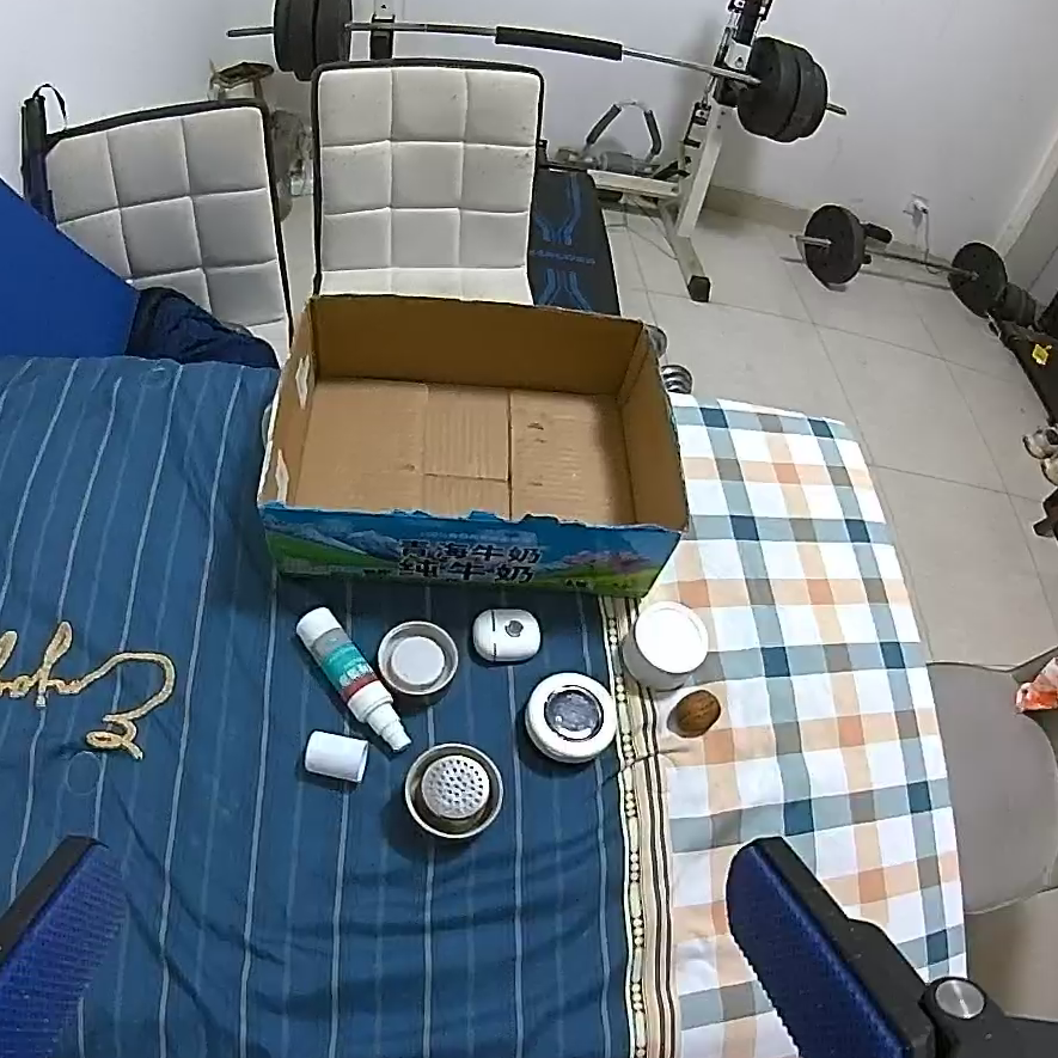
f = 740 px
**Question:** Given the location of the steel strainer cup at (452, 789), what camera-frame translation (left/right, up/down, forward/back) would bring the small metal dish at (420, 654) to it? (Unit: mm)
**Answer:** right 23 millimetres; down 93 millimetres; back 78 millimetres

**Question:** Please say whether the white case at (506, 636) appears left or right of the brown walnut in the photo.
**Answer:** left

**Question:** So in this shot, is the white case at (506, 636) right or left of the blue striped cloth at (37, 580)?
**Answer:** right

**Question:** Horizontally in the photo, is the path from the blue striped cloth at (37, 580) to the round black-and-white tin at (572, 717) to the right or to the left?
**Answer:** right

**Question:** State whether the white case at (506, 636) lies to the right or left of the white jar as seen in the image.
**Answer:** left

